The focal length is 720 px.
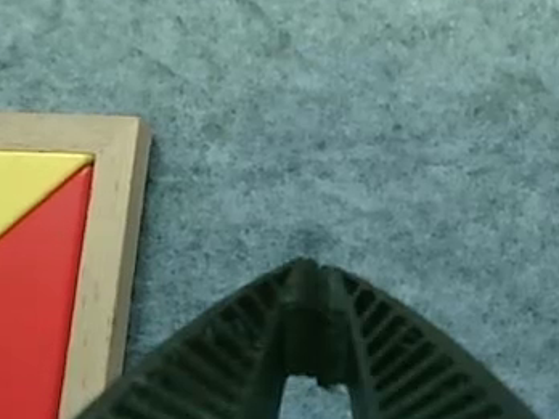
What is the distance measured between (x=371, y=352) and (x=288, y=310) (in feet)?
0.052

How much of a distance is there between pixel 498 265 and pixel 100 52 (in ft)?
0.371

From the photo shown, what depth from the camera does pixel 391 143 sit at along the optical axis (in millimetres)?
174

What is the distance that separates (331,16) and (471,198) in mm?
58

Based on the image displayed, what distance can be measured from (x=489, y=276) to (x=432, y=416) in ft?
0.265

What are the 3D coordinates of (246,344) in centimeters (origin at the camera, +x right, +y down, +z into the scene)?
(-0.5, 1.9, 10.7)

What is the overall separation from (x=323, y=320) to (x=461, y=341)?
0.060 meters

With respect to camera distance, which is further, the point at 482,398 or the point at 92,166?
the point at 92,166

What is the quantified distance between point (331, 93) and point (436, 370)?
0.095 meters

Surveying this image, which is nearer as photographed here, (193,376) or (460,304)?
(193,376)

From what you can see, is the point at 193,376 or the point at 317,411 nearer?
the point at 193,376

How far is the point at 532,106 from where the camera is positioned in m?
0.170

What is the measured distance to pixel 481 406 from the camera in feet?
0.297

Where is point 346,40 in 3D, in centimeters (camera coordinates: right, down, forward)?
(1.7, -4.3, 18.0)

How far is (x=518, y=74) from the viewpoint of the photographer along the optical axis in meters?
0.172

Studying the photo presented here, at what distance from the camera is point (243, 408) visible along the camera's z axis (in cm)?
9.4

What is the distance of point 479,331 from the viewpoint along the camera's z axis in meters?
0.164

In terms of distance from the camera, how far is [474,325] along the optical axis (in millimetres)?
164

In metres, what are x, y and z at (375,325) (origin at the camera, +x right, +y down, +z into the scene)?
(0.014, 0.017, 0.111)

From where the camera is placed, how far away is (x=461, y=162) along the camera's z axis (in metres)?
0.170

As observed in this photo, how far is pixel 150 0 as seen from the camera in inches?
7.50
